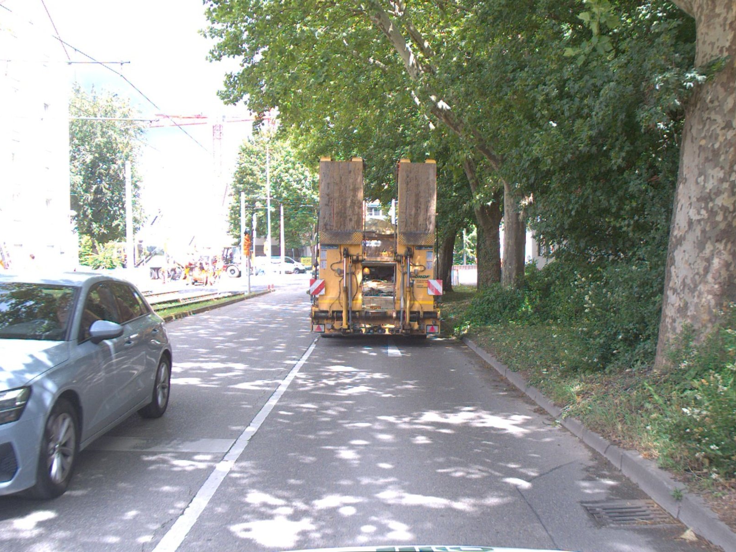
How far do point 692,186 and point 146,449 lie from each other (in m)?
5.35

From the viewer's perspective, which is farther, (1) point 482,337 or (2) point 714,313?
(1) point 482,337

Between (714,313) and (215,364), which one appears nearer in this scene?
(714,313)

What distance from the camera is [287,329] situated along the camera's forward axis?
18.2 meters

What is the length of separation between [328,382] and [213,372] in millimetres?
1825

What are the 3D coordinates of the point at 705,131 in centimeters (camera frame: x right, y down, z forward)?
(311, -127, 673)

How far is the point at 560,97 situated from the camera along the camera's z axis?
8.36 metres

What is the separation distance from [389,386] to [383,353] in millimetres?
3827

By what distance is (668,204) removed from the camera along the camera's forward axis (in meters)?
7.73

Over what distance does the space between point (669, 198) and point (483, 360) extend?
204 inches

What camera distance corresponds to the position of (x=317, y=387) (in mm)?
9438

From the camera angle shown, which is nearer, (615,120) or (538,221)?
(615,120)

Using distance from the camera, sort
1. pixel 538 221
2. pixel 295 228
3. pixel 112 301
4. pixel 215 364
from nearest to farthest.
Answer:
pixel 112 301, pixel 538 221, pixel 215 364, pixel 295 228

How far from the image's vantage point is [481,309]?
16940 mm

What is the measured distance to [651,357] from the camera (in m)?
7.72

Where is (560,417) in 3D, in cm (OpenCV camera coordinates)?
(194, 136, 742)

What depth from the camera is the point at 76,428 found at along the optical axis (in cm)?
519

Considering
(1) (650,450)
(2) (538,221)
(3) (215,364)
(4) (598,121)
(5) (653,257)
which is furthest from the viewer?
(3) (215,364)

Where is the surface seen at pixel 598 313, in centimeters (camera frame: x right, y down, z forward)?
(267, 41, 852)

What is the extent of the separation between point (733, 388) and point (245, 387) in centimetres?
608

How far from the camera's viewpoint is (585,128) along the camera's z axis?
25.1ft

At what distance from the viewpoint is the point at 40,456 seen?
15.7ft

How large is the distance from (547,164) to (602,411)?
114 inches
